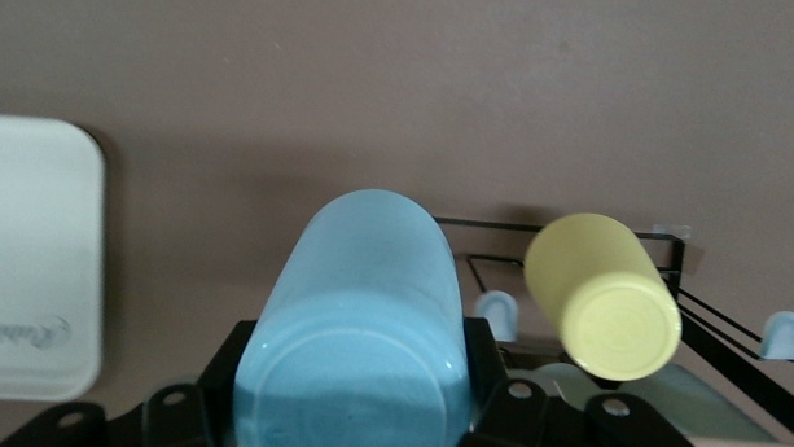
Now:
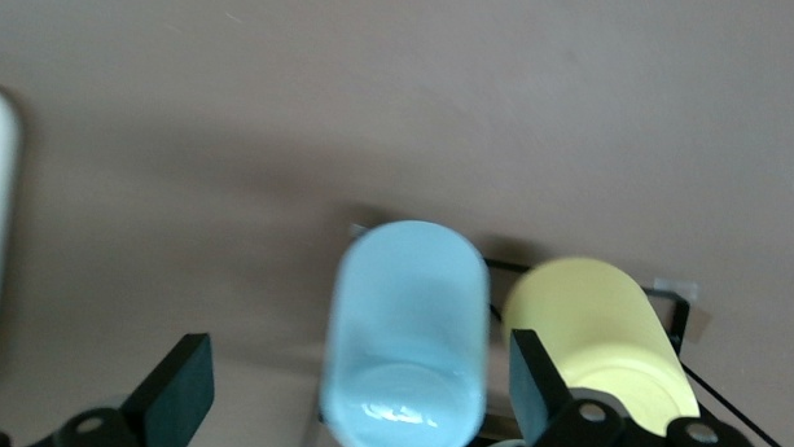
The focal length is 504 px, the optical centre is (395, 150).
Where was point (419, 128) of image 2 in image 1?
[441, 121]
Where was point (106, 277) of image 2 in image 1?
[191, 276]
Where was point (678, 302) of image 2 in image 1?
[674, 242]
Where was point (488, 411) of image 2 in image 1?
[525, 351]
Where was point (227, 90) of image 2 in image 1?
[276, 106]
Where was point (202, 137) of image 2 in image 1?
[259, 149]
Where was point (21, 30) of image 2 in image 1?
[96, 75]
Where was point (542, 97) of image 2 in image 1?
[543, 83]
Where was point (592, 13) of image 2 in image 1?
[578, 7]
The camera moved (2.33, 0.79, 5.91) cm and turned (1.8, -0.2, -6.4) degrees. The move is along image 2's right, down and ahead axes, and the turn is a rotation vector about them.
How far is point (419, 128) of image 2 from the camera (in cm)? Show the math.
In image 1: (441, 121)
Lens distortion: small
Corrected for the turn = (441, 121) rotated by (-1.8, 0.2, 6.4) degrees = (445, 142)
Disparity in x = 445 − 419 = 26 px
Pixels from centre = 445 − 395 = 50 px
Depth = (focal length × move right − pixels from centre × move ahead) ÷ disparity = (504 × 2.33 − 50 × 5.91) ÷ 26 = (1174.32 − 295.5) ÷ 26 = 878.82 ÷ 26 = 33.8 cm
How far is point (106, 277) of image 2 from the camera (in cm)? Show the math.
In image 1: (191, 276)
Lens distortion: small
Corrected for the turn = (191, 276) rotated by (-1.8, 0.2, 6.4) degrees = (178, 269)
Disparity in x = 178 − 106 = 72 px
Pixels from centre = 178 − 395 = -217 px
Depth = (focal length × move right − pixels from centre × move ahead) ÷ disparity = (504 × 2.33 − (-217) × 5.91) ÷ 72 = (1174.32 − (-1282.47)) ÷ 72 = 2456.79 ÷ 72 = 34.1 cm
